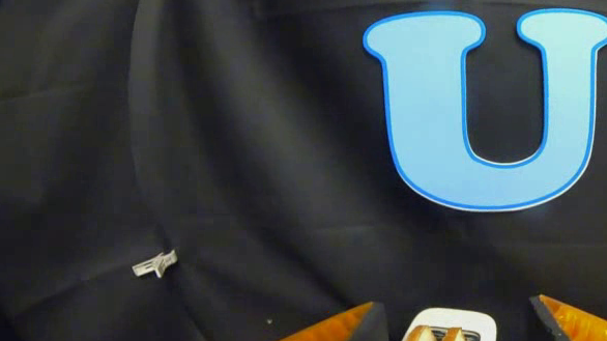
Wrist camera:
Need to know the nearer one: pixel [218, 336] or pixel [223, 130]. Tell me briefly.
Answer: pixel [223, 130]
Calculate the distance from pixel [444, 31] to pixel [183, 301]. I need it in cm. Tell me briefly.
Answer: Approximately 73.7 cm.
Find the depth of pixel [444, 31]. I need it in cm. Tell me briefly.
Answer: Estimated at 36.7 cm.
